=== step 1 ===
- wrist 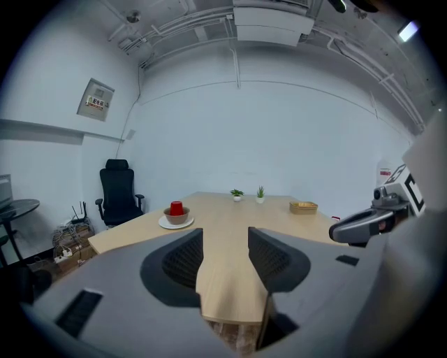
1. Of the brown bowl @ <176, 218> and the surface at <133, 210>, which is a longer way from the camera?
surface at <133, 210>
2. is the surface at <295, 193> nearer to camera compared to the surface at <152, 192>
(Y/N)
Y
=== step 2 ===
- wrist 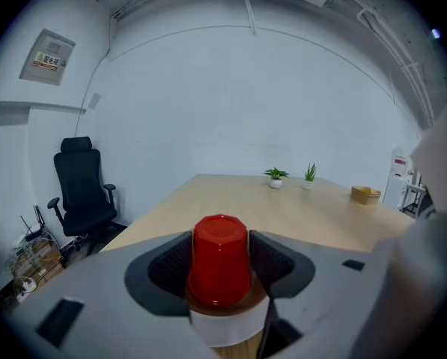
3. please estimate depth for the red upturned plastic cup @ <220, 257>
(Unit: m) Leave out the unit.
0.096
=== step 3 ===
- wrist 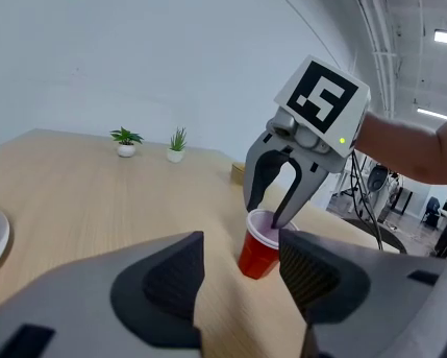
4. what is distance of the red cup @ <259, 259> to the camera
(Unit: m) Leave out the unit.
0.185
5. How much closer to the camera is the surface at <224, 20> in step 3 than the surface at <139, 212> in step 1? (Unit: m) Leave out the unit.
0.449
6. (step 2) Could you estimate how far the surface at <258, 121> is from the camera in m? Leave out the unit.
0.729
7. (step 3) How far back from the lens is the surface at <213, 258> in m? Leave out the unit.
0.229
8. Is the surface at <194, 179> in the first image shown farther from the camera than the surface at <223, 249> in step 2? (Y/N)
Y
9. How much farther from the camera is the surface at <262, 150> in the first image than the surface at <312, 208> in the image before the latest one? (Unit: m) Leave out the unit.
0.733
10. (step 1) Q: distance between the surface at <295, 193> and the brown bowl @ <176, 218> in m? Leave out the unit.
1.125
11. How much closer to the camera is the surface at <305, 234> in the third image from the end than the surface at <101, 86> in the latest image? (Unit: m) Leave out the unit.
0.240
